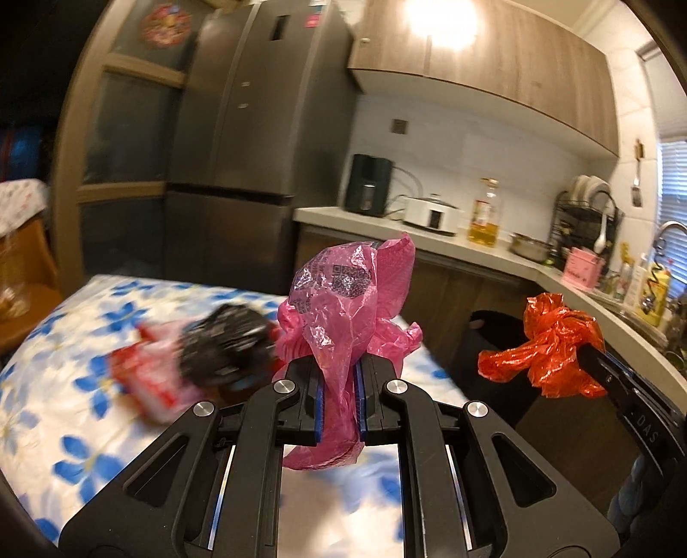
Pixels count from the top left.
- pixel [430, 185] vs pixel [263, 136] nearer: pixel [263, 136]
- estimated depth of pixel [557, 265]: 107.5 cm
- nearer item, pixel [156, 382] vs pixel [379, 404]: pixel [379, 404]
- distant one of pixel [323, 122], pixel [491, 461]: pixel [323, 122]
